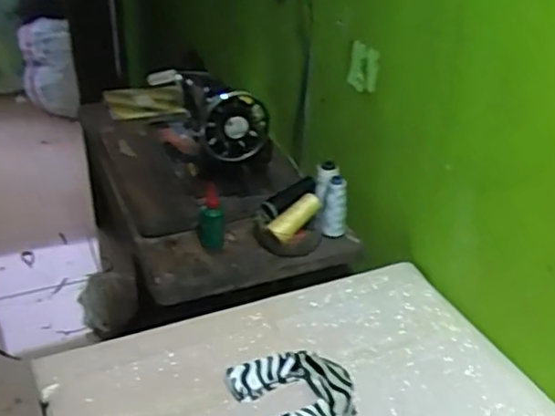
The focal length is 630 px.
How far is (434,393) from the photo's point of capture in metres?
0.838

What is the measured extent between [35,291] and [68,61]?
45.37 inches

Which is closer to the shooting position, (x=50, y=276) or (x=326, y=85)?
(x=326, y=85)

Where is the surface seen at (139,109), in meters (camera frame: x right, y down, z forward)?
(-0.344, -0.247, 1.558)

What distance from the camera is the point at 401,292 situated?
1.003 m

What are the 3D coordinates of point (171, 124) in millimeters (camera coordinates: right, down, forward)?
(-248, -195, 1459)

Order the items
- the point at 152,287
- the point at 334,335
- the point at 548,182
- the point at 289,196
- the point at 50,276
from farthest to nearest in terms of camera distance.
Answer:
the point at 50,276 → the point at 289,196 → the point at 152,287 → the point at 334,335 → the point at 548,182

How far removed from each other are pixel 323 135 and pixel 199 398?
68.9cm

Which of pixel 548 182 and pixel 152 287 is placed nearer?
pixel 548 182

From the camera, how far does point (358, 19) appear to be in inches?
44.59

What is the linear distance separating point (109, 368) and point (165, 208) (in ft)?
1.239

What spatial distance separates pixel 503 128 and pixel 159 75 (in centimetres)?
80.5

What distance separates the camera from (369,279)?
40.81 inches

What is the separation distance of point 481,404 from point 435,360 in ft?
0.294

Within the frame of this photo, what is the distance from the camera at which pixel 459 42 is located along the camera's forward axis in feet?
2.985

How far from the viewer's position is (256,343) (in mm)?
890

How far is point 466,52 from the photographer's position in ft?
2.950

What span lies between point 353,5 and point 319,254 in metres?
0.457

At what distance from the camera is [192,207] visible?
116.7cm

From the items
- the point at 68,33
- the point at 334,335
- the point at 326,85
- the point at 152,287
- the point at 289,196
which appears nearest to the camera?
the point at 334,335

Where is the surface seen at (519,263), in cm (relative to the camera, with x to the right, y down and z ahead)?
(33.8, 7.7, 87.2)

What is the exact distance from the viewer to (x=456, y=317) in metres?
0.961

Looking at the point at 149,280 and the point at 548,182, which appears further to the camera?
the point at 149,280
